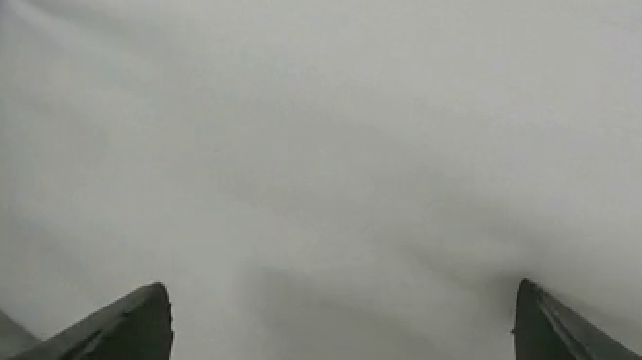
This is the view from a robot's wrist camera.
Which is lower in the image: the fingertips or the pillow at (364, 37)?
In the image, the fingertips appear lower than the pillow at (364, 37).
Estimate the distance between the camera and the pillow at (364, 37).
Close to 171 mm.
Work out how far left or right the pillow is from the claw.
Estimate: 5 mm right.
